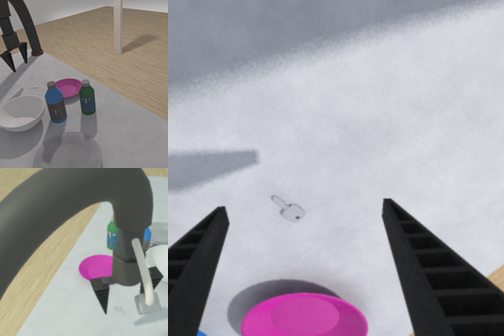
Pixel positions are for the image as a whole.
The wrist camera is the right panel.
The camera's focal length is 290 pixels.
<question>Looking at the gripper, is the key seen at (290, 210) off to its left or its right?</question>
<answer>Left</answer>
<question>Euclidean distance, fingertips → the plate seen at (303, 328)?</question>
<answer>About 29.4 centimeters</answer>
